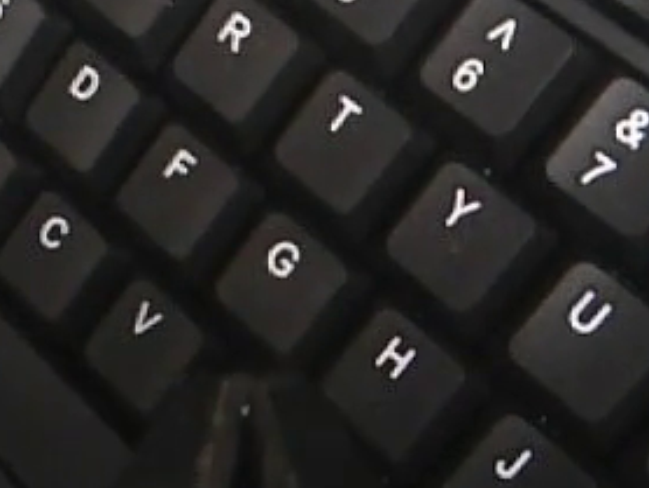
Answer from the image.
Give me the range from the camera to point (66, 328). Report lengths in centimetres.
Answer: 16.1 cm
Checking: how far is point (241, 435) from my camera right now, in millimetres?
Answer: 101 mm
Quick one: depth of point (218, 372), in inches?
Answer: 6.0 in
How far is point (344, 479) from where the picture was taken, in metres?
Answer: 0.094 m
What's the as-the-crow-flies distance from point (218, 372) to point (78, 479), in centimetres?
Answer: 2.7 cm
